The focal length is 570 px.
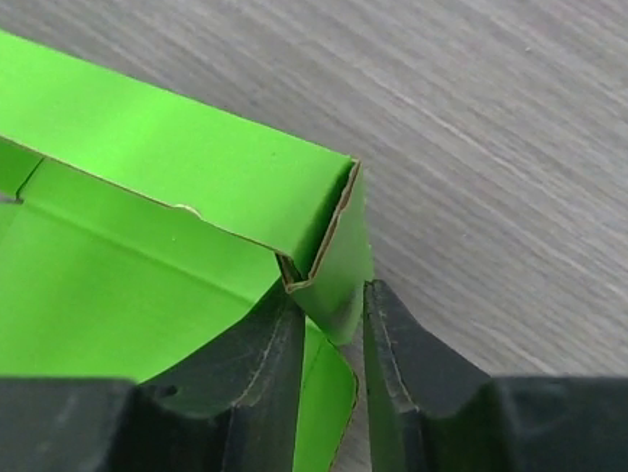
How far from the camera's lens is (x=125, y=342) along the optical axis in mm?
189

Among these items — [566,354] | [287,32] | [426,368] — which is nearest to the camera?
[426,368]

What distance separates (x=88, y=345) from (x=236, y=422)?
0.493ft

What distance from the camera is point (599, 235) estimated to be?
191 millimetres

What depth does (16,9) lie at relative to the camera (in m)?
0.21

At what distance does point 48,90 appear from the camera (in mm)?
112

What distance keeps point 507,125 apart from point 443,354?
131 millimetres

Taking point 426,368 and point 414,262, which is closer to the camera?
point 426,368

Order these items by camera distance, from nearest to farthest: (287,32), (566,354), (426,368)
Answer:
(426,368)
(566,354)
(287,32)

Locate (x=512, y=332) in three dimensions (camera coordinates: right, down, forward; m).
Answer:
(0.066, 0.032, 0.186)

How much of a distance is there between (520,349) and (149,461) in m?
0.17

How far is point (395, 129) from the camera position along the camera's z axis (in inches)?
7.90

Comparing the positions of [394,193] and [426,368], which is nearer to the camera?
[426,368]

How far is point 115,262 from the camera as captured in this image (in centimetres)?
19.4

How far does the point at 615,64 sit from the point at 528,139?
0.149 ft

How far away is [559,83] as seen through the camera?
0.660ft

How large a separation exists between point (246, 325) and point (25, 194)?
130 millimetres

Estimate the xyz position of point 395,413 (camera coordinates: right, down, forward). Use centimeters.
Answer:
(0.9, 2.0, 6.3)

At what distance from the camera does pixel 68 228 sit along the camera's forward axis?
19.7 cm

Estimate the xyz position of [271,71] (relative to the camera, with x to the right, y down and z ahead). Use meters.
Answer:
(-0.015, -0.060, 0.206)

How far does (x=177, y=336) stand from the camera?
0.19m

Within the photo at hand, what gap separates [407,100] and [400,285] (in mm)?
67
